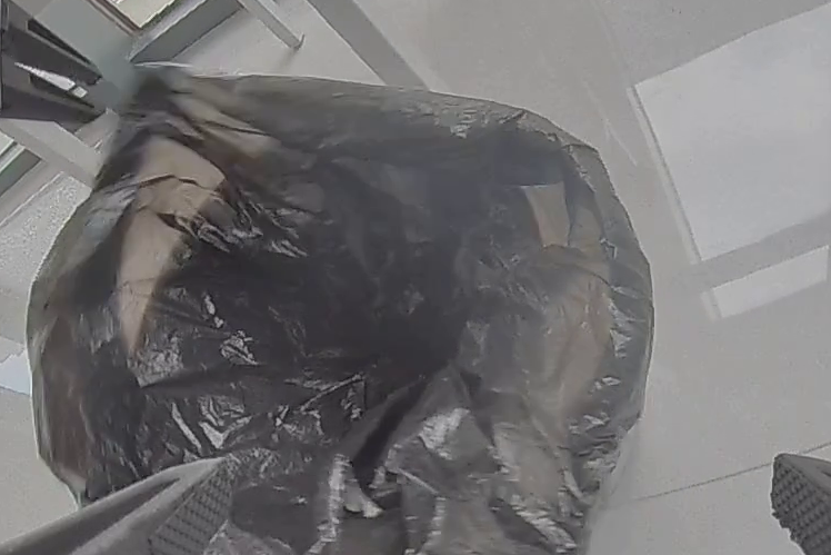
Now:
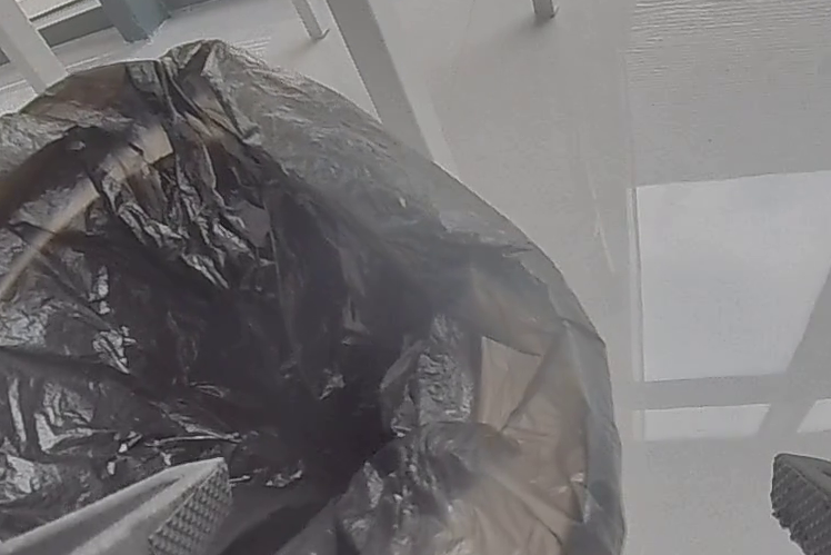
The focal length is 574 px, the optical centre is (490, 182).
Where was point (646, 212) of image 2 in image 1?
[651, 106]
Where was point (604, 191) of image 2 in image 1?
[605, 91]
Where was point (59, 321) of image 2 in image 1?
[188, 346]
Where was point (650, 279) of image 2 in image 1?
[670, 153]
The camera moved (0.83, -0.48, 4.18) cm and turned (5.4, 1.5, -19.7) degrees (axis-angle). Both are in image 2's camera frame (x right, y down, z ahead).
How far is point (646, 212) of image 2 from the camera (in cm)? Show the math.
Same point in image 1: (651, 106)
Lens distortion: small
Without the rotation = (651, 106) rotated by (-5.4, -1.5, 19.7) degrees = (641, 215)
Disparity in x = 641 − 646 = -5 px, too small to triangulate
Depth ≈ 45.7 cm
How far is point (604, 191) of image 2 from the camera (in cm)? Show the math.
Same point in image 1: (605, 91)
Lens distortion: small
Without the rotation = (605, 91) rotated by (-5.4, -1.5, 19.7) degrees = (603, 186)
Disparity in y = 186 − 191 = -5 px, too small to triangulate
Depth ≈ 48.2 cm
